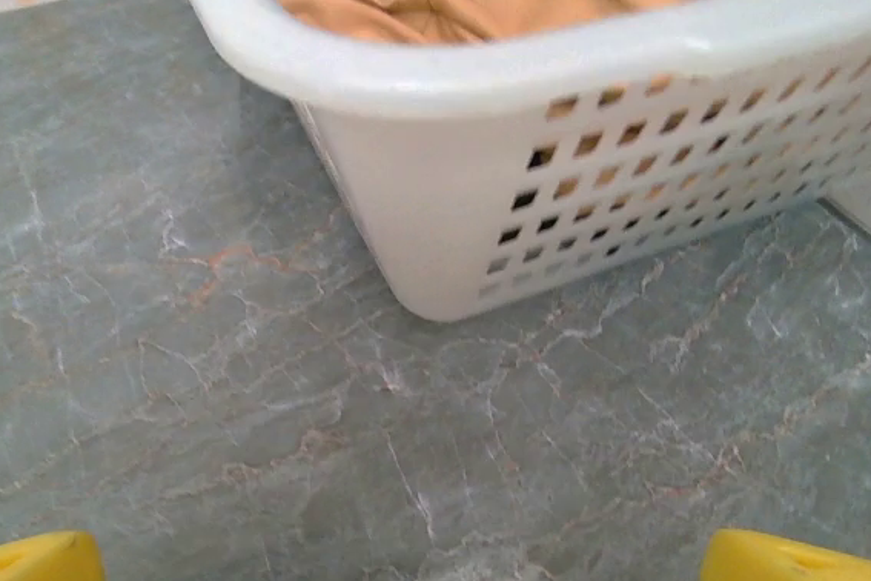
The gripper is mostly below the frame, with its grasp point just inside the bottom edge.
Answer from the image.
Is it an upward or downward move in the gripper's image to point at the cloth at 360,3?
up
